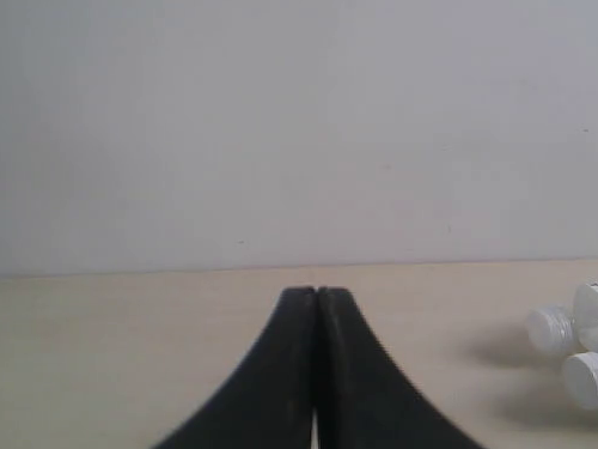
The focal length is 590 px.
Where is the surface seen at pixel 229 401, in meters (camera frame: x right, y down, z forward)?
(-0.009, 0.022, 0.078)

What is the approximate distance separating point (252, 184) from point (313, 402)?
1.908 feet

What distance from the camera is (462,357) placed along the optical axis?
545 millimetres

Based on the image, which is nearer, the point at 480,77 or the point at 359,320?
the point at 359,320

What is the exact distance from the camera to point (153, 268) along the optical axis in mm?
716

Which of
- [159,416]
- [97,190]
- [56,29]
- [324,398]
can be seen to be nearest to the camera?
[324,398]

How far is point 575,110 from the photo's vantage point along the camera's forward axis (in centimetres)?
66.2

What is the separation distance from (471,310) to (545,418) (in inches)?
6.43

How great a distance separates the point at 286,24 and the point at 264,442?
1.928 feet

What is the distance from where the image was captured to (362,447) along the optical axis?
68 millimetres

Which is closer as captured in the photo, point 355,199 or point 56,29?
point 56,29

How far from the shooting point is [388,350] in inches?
21.95

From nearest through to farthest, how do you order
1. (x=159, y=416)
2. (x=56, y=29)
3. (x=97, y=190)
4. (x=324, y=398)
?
1. (x=324, y=398)
2. (x=159, y=416)
3. (x=56, y=29)
4. (x=97, y=190)

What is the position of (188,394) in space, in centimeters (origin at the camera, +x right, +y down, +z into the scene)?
(-9.1, 13.9, 50.7)

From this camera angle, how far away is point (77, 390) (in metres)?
0.516

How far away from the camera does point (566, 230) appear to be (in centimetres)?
72.1

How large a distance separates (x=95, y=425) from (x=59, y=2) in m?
0.404

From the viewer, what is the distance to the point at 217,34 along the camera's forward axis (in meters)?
0.609

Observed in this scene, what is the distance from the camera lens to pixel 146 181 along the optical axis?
672 millimetres

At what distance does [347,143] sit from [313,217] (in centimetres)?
9.8

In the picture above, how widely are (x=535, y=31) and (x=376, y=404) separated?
25.27 inches

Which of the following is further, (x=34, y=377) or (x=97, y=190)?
(x=97, y=190)

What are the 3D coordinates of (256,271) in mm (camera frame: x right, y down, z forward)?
(-51, 55, 715)
